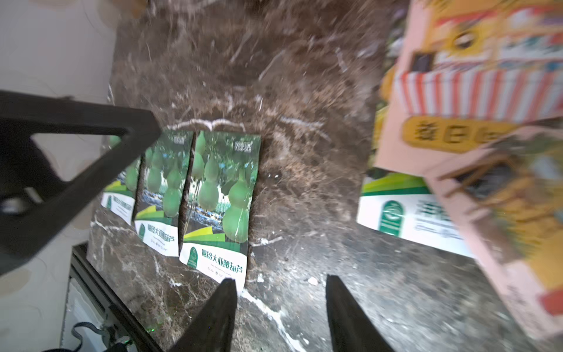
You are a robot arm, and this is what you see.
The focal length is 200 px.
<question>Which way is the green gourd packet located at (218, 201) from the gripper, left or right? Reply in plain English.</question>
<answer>With the gripper as reference, the green gourd packet located at (218, 201) sits to the left.</answer>
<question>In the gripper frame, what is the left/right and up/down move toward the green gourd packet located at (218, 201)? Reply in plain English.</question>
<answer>In the gripper's own frame, pointing the fingers straight at the green gourd packet located at (218, 201) calls for a shift of 8.0 cm to the left and 5.2 cm down.</answer>
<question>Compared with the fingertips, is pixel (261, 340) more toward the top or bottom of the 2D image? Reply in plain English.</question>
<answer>Pixel (261, 340) is closer to the bottom edge than the fingertips.</answer>
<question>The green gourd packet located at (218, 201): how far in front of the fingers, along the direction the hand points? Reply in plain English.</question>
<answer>The approach depth from the fingertips to the green gourd packet located at (218, 201) is about 14.6 cm.</answer>
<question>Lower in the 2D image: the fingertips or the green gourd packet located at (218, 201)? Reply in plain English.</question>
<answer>In the 2D image, the fingertips appear lower than the green gourd packet located at (218, 201).</answer>
